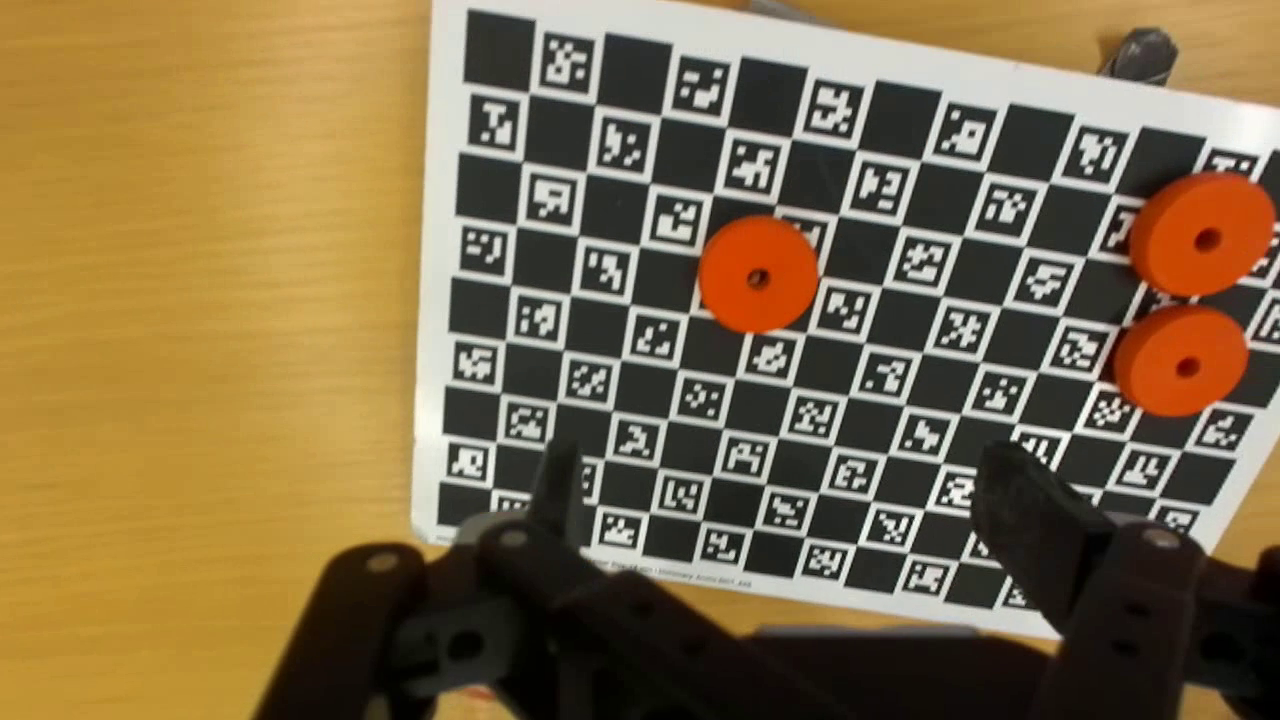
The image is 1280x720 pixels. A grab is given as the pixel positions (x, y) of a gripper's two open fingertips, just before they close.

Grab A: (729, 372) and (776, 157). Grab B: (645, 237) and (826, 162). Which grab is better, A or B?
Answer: A

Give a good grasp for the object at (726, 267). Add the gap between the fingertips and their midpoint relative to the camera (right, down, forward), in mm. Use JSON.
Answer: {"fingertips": [[670, 301], [847, 239]], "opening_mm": 59, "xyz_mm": [37, -30, 236]}

